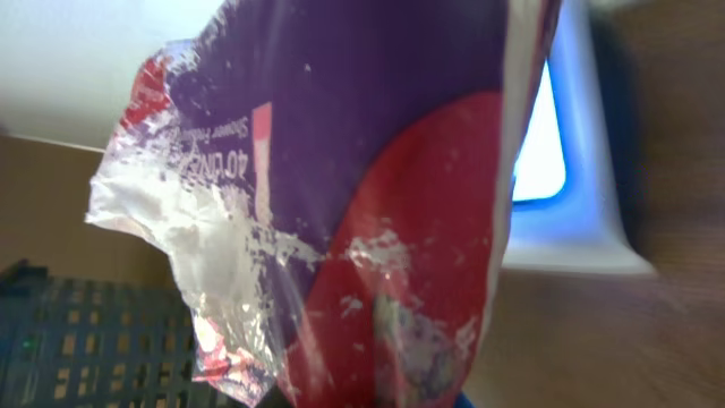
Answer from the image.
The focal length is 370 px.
> How much distance separates the camera from the spot at pixel (629, 56)?
A: 0.115 m
B: 0.183 m
B
> I want to know how far the spot at pixel (99, 332) is from the camera.
A: 0.393 m
B: 0.220 m
A
> whether the spot at pixel (504, 316) is farther from the viewer than the spot at pixel (607, 90)
A: No
B: Yes
B
> Can you tell how far the spot at pixel (588, 280) is from the camera?
A: 0.183 m
B: 0.433 m
C: 0.282 m
A
> Estimate how far from the lens the spot at pixel (67, 357) is.
A: 0.374 m
B: 0.778 m
A
> Report the depth value at the spot at pixel (708, 268).
A: 0.149 m
B: 0.404 m
C: 0.090 m
D: 0.245 m
A
